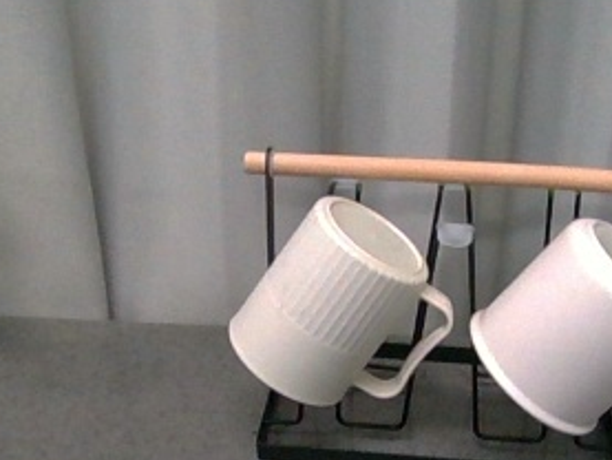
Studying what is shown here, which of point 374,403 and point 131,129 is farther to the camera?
point 131,129

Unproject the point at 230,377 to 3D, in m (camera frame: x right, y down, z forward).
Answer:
(-0.054, 0.107, 0.630)

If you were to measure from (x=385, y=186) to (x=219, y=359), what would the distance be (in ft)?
0.637

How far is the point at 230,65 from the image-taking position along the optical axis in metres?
0.603

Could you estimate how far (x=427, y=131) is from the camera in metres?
0.623

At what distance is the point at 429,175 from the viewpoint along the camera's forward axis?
1.692ft

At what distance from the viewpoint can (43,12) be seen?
23.77 inches

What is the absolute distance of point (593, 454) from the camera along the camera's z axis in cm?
54.1

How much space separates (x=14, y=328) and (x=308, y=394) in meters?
0.306

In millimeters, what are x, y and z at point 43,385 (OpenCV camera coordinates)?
(-188, 112, 622)

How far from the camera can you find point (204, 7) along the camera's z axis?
59.1 cm

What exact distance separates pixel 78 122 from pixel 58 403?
7.93 inches

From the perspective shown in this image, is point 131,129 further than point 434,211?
Yes

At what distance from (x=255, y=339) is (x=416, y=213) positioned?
139mm

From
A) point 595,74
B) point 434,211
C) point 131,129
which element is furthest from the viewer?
point 131,129

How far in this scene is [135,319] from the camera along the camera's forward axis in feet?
2.350

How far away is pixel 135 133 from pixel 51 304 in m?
0.162

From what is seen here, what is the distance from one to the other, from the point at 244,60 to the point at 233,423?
0.242 meters

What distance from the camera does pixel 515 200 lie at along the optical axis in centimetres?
56.7

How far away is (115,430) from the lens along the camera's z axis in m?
0.574

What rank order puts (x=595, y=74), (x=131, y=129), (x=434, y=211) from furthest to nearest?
(x=131, y=129)
(x=595, y=74)
(x=434, y=211)

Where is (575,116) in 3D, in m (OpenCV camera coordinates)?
(0.189, -0.079, 0.628)
